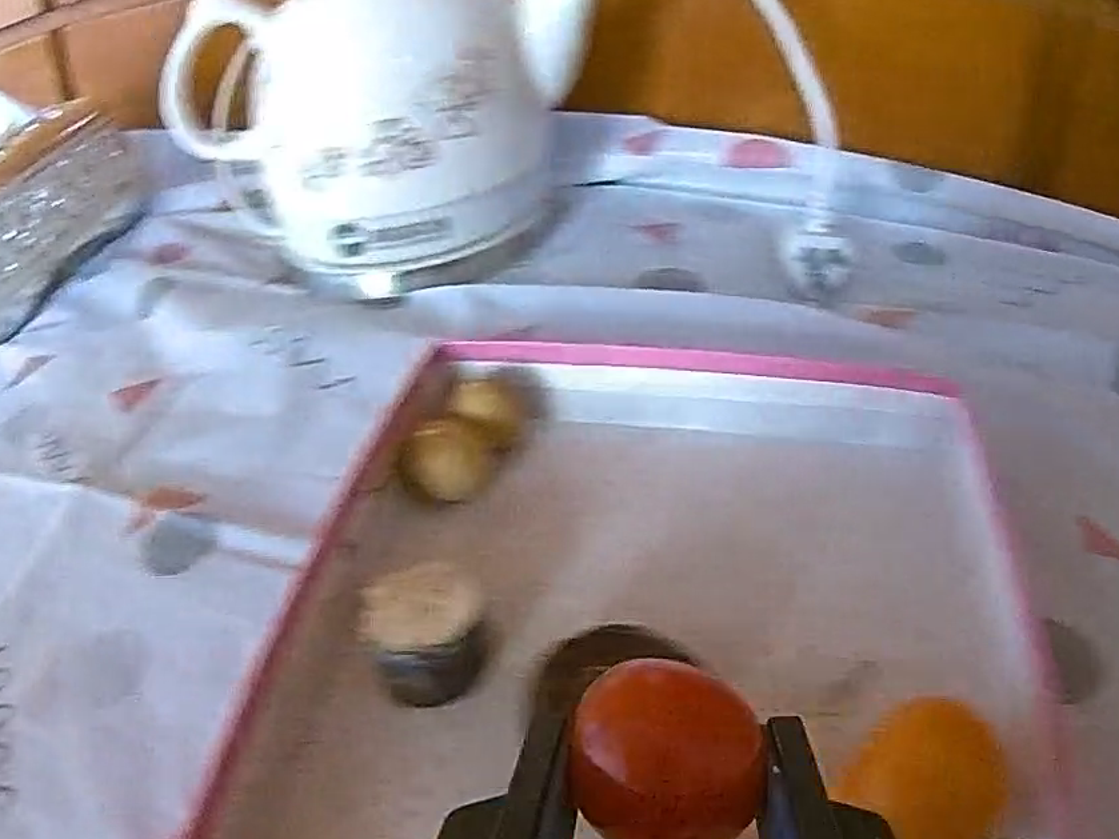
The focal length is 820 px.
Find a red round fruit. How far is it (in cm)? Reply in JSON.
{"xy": [666, 776], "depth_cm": 10.4}
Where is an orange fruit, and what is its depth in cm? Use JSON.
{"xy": [927, 772], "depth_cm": 15.5}
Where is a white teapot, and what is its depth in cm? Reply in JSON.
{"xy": [387, 126], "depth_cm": 30.9}
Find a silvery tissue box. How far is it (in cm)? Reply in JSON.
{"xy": [2, 224], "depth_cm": 33.7}
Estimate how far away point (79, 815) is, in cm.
17.3
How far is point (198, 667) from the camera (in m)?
0.212
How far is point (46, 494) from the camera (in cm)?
26.3
